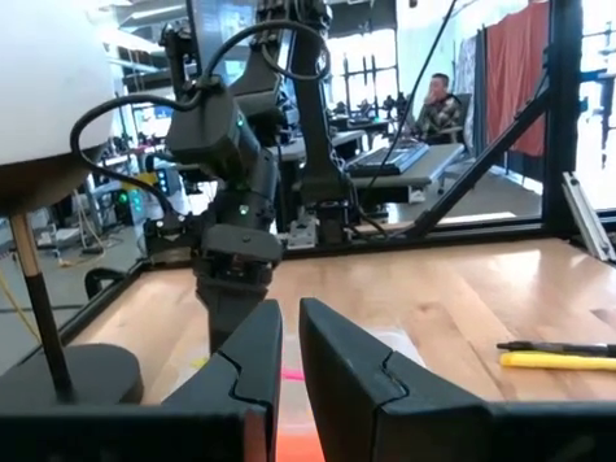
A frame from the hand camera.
Prompt: Which sideways direction should the gripper take to stay clear of the yellow pen seen at (533, 358)?
Response: left

Prompt: Based on this camera view, which vertical direction (up or down) moves the gripper away from the yellow pen seen at (533, 358)?
Response: up

Prompt: Is 40 cm of forward travel too little to carry the fingertips to the point where they line up with the yellow pen seen at (533, 358)? (yes/no)
Response: no

